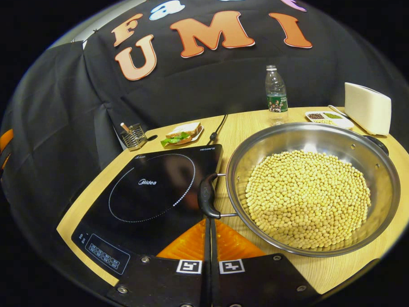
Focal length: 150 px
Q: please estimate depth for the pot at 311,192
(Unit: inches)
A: 6.7
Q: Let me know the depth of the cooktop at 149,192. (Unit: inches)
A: 9.3
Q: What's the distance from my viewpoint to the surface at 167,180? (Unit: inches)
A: 10.0
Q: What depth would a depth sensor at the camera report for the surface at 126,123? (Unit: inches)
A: 33.2
